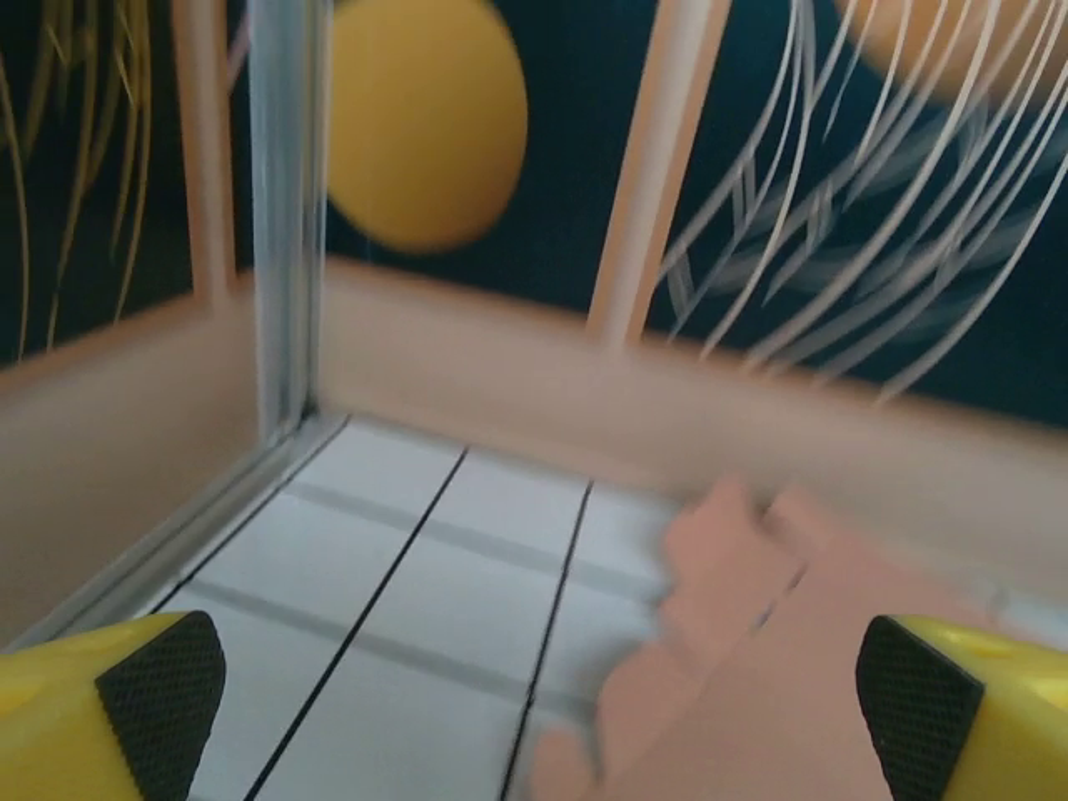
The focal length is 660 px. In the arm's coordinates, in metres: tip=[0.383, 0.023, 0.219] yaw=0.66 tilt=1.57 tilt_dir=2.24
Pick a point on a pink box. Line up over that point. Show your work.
Pink box: pixel (803, 670)
Spot straight below the gripper: below the image
Offset right in the image ~ 0.193 m
Offset up in the image ~ 0.202 m
Image right, in the arm's axes = (cos(yaw), sin(yaw)) = (cos(0.66), sin(0.66)) = (0.790, 0.613)
Image up, in the arm's axes = (-sin(yaw), cos(yaw)) = (-0.613, 0.790)
Move = offset right * image right + offset up * image up = 0.193 * (0.790, 0.613) + 0.202 * (-0.613, 0.790) = (0.029, 0.278) m
Goal = tip + move = (0.383, 0.023) + (0.029, 0.278) = (0.412, 0.301) m
Length of the move = sqrt(0.029**2 + 0.278**2) = 0.280 m
Lined up before moving (within 0.02 m)? 0.280 >= 0.02, so no
